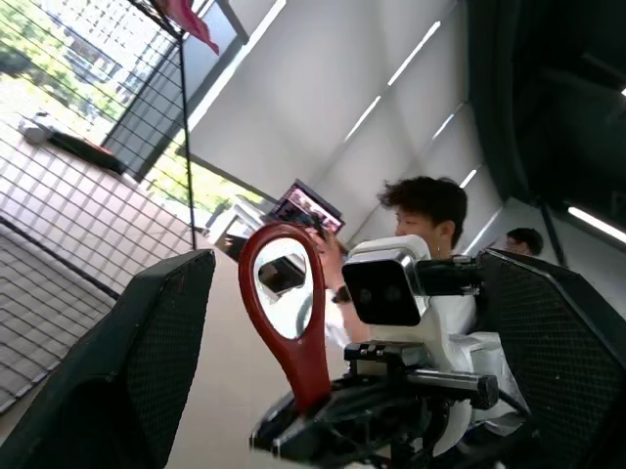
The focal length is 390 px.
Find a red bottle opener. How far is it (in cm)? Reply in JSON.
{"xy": [300, 356], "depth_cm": 14.1}
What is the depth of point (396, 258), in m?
0.189
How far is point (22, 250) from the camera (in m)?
0.295
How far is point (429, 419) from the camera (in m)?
0.180
